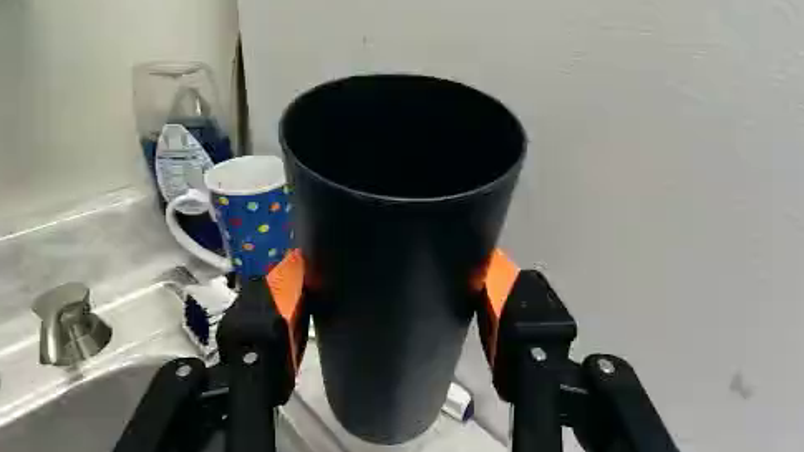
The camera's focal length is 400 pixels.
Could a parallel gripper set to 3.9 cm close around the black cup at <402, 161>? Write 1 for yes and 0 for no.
0
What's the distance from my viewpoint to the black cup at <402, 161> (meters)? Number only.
0.18
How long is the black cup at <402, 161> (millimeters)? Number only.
142
